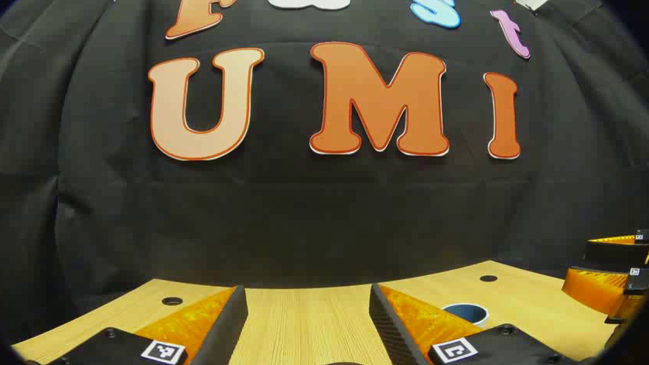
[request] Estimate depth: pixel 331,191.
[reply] 57.6 cm
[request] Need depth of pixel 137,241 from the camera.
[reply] 49.3 cm
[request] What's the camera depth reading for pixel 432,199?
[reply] 62.7 cm
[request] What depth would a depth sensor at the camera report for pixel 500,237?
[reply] 66.7 cm
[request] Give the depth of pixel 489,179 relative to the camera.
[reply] 64.7 cm
